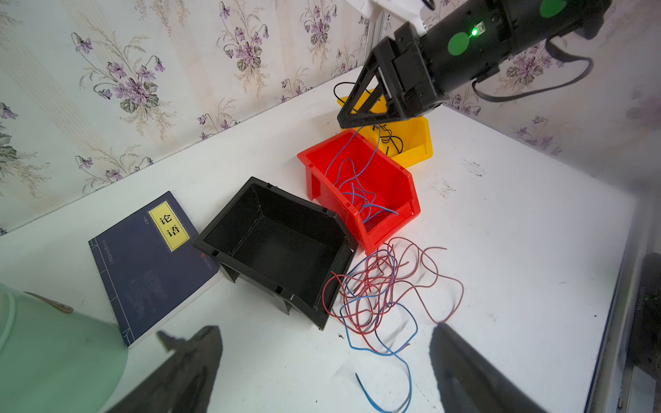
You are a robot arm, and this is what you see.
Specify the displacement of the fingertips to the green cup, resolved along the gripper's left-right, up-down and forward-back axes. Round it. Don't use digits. Twenty-four centimetres to the left; twelve centimetres down; seven centimetres forward.
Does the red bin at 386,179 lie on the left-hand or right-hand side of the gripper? Right.
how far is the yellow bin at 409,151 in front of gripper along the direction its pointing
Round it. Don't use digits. Thirty-seven centimetres.
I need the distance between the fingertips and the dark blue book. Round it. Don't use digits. Thirty-four centimetres.
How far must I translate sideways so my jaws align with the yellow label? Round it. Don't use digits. Twenty-three centimetres to the left.
